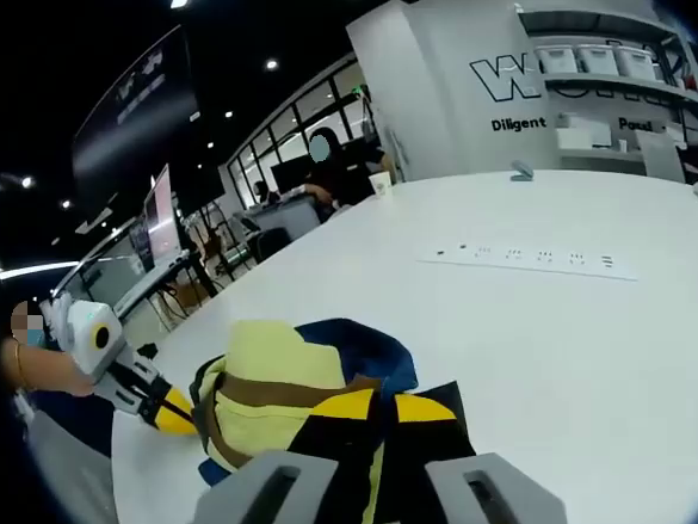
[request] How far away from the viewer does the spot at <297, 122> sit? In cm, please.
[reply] Looks like 392.1 cm.
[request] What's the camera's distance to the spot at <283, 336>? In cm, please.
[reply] I'd say 17.5 cm.
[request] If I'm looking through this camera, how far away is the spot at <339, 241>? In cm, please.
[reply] About 56.5 cm.
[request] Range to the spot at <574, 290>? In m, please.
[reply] Depth: 0.174 m.
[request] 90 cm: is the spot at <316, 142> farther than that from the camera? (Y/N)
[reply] Y
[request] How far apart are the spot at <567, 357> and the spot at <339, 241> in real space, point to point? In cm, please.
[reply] My estimate is 49.0 cm.
